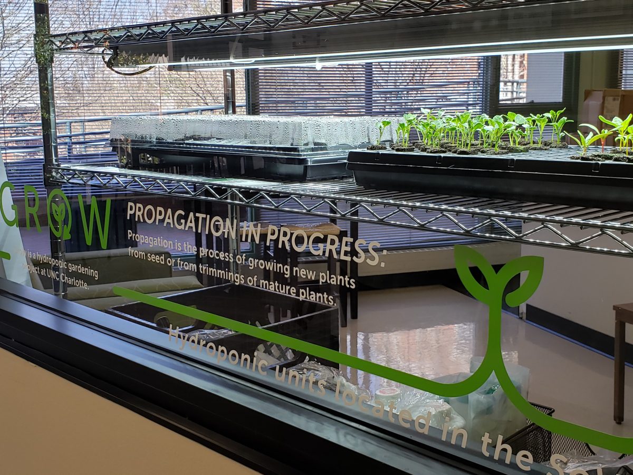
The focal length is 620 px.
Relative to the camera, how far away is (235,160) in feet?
4.07

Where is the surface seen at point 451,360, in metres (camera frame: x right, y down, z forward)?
(0.19, 0.17, 0.87)

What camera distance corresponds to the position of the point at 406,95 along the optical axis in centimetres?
96

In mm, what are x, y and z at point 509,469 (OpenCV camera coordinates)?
(255, 308, 820)

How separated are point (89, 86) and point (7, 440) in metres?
0.95

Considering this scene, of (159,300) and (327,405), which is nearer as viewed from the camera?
(327,405)

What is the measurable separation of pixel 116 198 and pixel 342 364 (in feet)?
2.50

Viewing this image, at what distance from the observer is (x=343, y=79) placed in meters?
1.03

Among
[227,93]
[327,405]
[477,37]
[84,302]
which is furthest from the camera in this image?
[84,302]

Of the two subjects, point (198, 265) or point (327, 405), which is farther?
point (198, 265)

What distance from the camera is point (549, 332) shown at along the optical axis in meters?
0.79

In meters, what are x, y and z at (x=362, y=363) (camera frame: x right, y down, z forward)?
(0.07, 0.20, 0.99)

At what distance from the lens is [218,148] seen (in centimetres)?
127

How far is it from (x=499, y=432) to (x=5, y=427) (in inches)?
54.5

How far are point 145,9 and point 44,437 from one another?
1.06 metres

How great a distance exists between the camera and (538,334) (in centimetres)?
79

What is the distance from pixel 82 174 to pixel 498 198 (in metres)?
1.12

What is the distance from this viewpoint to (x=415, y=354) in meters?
0.93

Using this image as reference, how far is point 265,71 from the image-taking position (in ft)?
3.84

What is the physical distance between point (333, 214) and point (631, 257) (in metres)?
0.47

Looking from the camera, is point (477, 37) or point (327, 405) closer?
point (477, 37)

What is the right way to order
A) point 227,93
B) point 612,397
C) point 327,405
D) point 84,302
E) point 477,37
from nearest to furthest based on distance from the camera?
point 612,397 → point 477,37 → point 327,405 → point 227,93 → point 84,302

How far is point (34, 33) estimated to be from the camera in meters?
1.64
